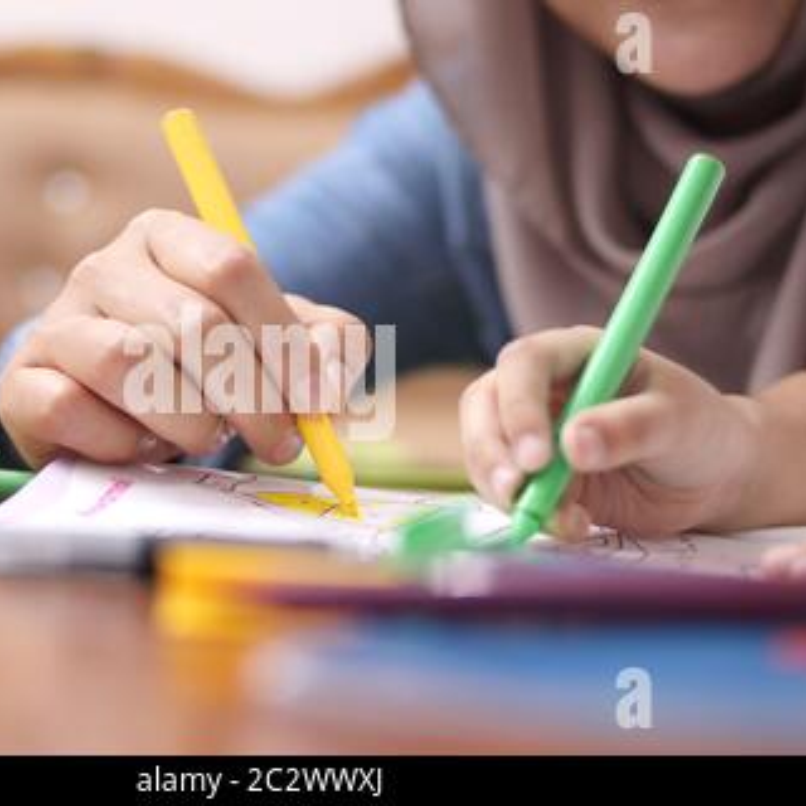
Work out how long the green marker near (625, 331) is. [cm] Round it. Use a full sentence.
The longest visible dimension of the green marker near (625, 331) is 12 centimetres.
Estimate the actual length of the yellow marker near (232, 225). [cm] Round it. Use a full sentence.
At full length, the yellow marker near (232, 225) measures close to 14 centimetres.
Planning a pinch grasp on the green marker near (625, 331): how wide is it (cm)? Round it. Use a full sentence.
The estimated width of the green marker near (625, 331) is 1 centimetre.
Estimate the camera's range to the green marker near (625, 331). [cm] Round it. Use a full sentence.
The photo places the green marker near (625, 331) at a depth of 62 centimetres.
